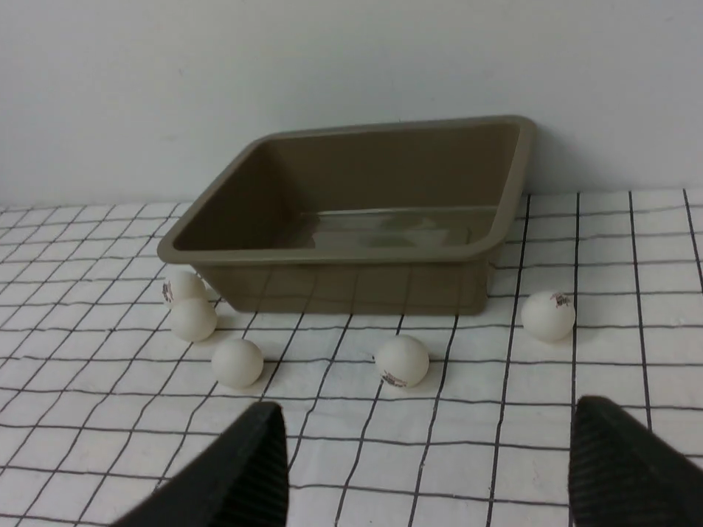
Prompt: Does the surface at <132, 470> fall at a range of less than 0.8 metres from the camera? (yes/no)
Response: Yes.

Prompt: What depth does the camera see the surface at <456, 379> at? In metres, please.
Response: The depth is 0.486 metres.

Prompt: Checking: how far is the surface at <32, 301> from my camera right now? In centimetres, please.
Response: 69.6 centimetres, roughly.

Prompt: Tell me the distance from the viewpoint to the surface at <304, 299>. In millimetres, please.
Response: About 572 millimetres from the camera.

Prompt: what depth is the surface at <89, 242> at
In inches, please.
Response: About 30.2 inches from the camera.

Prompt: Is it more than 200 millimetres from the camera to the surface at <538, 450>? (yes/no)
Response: No.

